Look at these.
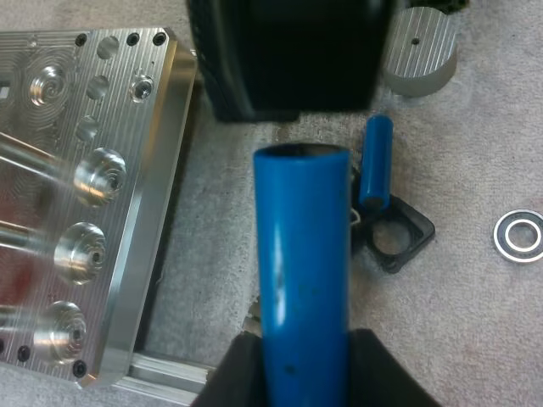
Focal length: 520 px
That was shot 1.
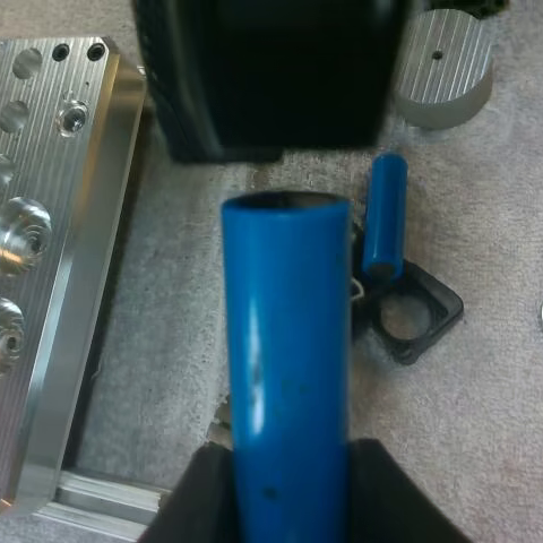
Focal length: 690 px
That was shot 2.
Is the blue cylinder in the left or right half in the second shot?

right

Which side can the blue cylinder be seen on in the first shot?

right

